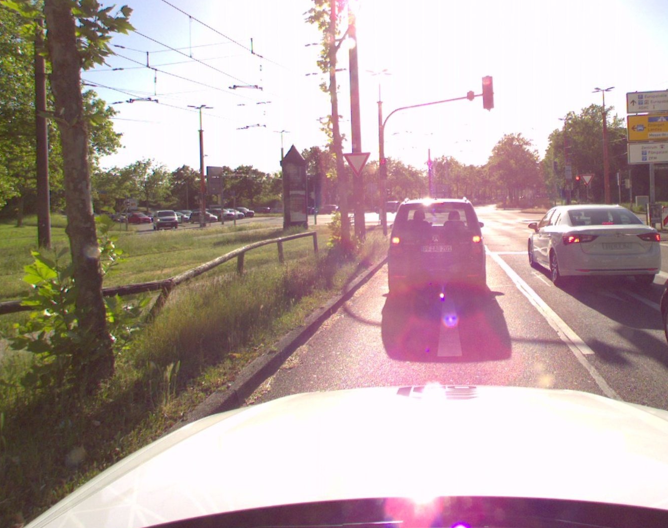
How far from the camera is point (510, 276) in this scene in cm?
947

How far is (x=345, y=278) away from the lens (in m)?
9.44

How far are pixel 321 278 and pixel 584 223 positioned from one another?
4.65 metres

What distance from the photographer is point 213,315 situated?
5836 mm

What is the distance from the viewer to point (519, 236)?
68.1 feet

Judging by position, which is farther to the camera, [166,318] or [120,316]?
[166,318]

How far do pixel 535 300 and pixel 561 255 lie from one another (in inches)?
50.1

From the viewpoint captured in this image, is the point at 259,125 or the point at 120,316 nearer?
the point at 120,316

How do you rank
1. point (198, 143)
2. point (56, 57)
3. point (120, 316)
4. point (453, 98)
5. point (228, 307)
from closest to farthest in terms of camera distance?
point (56, 57) < point (120, 316) < point (228, 307) < point (453, 98) < point (198, 143)

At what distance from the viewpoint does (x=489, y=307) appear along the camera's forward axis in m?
6.84

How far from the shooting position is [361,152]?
47.6 feet

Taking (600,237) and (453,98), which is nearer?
(600,237)

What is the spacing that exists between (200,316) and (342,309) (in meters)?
2.27

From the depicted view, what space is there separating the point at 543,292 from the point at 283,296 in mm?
4197

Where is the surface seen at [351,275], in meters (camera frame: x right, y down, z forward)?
(0.41, 0.20, 9.64)

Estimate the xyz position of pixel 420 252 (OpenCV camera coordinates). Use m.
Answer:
(1.48, -0.17, 8.06)

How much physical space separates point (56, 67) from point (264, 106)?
19.4 meters

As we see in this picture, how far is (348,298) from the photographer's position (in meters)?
8.15

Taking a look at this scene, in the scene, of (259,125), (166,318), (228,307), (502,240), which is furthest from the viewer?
(259,125)

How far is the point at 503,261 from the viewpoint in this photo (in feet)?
38.9

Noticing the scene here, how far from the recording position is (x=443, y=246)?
26.3ft

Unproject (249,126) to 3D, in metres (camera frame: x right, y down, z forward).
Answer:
(-3.71, -6.24, 23.03)

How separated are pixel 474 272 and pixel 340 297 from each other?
2.21 meters
